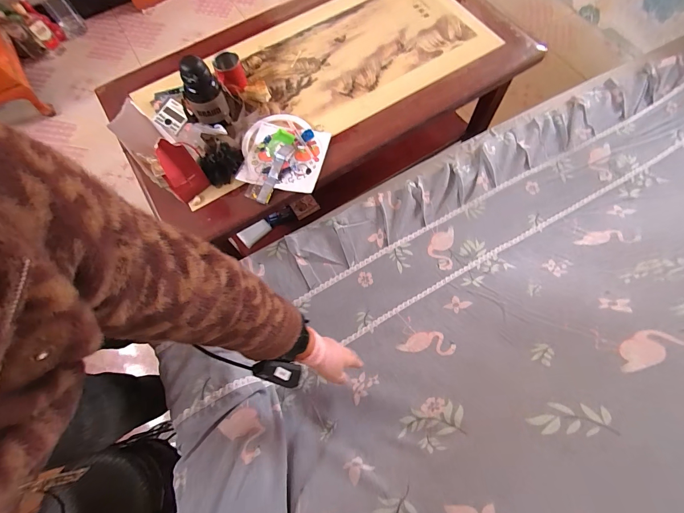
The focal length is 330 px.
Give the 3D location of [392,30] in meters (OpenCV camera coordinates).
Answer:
(0.150, -0.666, 0.963)

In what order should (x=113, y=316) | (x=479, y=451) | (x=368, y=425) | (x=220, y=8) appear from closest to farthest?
(x=113, y=316) < (x=479, y=451) < (x=368, y=425) < (x=220, y=8)

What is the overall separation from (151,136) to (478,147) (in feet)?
2.91

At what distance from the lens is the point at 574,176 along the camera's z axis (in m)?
0.94

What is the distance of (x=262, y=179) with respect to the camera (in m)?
0.79

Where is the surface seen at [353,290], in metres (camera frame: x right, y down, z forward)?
(0.032, 0.090, 0.860)

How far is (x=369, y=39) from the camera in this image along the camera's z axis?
95.8cm

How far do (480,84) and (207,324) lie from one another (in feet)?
3.10

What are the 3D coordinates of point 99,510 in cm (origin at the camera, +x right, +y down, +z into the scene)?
(-49.9, 52.3, 67.9)

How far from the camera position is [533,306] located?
696 millimetres

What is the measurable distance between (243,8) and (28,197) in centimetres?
195.1

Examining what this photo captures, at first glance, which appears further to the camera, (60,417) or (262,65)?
(262,65)

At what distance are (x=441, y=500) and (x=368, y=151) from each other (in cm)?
72.9

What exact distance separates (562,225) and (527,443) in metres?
0.68

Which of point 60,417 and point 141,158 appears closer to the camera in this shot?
point 60,417

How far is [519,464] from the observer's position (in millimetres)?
411

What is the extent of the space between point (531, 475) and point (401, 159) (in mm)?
980

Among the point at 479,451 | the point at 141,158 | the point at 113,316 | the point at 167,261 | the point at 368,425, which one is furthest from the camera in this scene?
the point at 141,158

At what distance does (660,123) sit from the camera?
981 mm

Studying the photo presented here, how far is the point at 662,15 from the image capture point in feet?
4.30

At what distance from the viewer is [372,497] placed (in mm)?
454

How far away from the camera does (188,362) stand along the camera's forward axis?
0.64 meters

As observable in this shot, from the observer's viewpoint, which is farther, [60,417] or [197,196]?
[197,196]
